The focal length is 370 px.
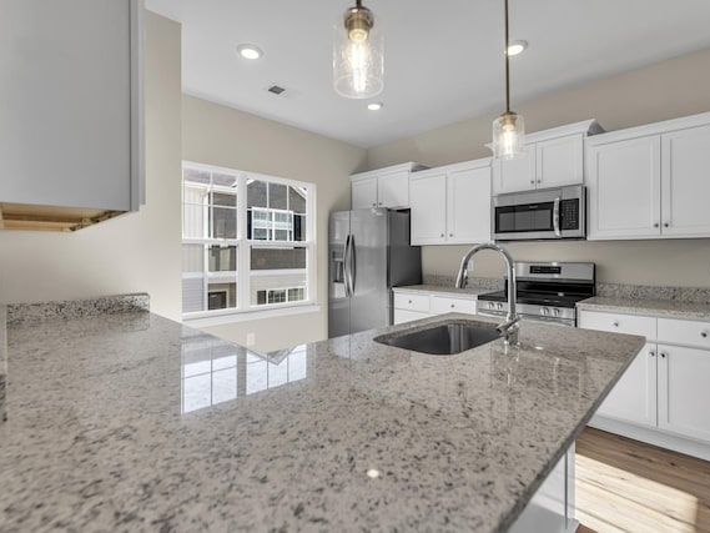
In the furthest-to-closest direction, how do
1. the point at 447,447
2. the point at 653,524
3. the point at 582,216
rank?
the point at 582,216, the point at 653,524, the point at 447,447

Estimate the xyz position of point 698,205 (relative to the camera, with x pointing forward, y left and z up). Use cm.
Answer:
(242, -225, 40)

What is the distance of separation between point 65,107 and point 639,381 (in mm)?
3221

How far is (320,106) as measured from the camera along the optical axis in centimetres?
359

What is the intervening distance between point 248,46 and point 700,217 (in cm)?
321

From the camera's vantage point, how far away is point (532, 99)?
11.2 feet

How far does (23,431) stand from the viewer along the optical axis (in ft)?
2.21

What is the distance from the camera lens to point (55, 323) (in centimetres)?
173

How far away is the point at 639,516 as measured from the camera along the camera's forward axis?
1815 millimetres

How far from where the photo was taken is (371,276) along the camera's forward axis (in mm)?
3995

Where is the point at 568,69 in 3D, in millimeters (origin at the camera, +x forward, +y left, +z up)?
(2880, -1656, 1529)

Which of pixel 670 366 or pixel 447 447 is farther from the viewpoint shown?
pixel 670 366

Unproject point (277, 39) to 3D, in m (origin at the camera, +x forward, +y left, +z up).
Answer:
(2.50, 0.52, 1.52)

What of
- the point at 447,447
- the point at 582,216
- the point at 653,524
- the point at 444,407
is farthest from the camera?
the point at 582,216

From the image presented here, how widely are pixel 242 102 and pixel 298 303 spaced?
2.15 m

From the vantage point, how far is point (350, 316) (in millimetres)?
4161

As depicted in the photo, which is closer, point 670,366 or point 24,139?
point 24,139

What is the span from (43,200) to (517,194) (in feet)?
10.5

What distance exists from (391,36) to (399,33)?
72 millimetres

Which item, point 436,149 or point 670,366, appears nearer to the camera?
point 670,366

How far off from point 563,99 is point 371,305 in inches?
103

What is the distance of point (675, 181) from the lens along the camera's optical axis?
250cm

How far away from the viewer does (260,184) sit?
3.98m
